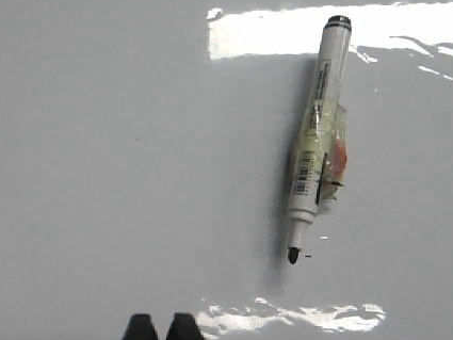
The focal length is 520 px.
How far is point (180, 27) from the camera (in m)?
0.314
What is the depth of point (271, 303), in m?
0.269
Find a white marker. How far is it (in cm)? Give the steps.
Location: (318, 127)
Edges: (288, 256), (343, 16)
Apparent span = √((343 - 288)² + (256 - 16)²) = 246 px
Real span ≈ 13.2 cm
Distance = focal length × real span / apparent span = 520 × 13.2 / 246 = 27.9 cm
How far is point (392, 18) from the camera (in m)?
0.316
